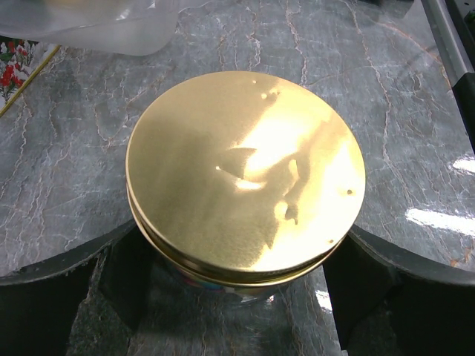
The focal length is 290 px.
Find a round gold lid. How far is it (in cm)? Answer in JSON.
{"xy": [245, 170], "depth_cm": 9.3}
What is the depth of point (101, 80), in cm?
20.1
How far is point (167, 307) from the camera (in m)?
0.133
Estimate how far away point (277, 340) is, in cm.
13.3
